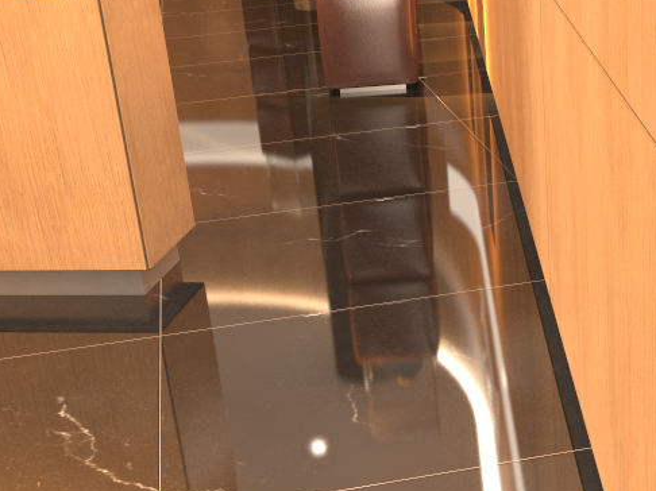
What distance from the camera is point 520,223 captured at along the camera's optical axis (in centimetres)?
406

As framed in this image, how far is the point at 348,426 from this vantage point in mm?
2828

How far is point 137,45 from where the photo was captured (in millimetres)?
3644

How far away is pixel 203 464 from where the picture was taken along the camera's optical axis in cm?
274

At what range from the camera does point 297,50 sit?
7383mm

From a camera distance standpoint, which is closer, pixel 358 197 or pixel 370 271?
pixel 370 271

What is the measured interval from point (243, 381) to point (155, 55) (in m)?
1.17

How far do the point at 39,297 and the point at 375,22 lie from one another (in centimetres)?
271

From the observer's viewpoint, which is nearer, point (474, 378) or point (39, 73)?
point (474, 378)

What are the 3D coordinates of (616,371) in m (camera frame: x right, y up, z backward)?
(0.48, -0.21, -1.97)

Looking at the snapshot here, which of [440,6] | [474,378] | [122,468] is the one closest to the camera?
[122,468]

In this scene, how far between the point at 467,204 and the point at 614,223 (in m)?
2.43

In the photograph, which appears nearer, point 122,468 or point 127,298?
point 122,468

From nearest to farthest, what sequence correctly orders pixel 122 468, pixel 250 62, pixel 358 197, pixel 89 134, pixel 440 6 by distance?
pixel 122 468, pixel 89 134, pixel 358 197, pixel 250 62, pixel 440 6

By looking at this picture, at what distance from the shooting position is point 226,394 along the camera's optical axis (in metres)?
3.07

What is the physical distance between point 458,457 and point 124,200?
57.5 inches

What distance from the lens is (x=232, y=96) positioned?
20.8ft

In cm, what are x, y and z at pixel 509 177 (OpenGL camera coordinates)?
(69, 26, -457)

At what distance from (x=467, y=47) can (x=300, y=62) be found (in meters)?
0.97

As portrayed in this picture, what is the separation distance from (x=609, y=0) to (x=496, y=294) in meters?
1.77

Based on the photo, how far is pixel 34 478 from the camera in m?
2.77

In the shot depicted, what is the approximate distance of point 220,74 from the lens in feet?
22.6

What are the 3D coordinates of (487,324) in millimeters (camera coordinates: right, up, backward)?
(444, -219, -3299)
